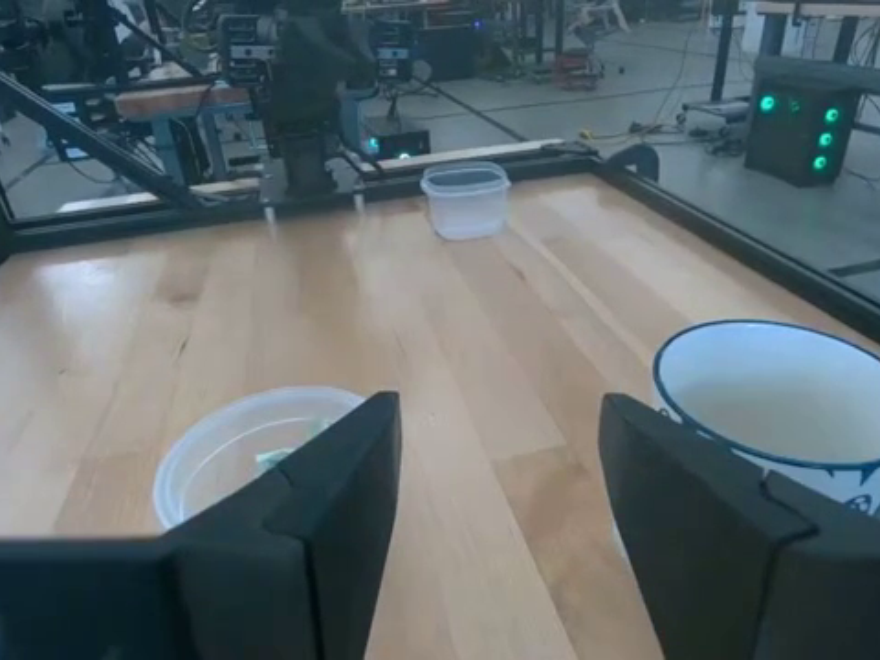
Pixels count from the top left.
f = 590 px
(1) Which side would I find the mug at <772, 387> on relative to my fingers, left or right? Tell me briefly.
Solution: The mug at <772, 387> lies to the gripper's right.
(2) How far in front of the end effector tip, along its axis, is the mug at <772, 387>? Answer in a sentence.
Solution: Moving straight along its axis, the tool tip reaches the level of the mug at <772, 387> after 4.7 in.
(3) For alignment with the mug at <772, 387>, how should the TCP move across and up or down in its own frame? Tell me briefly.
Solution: It's 4.7 in right and 1.9 in down.
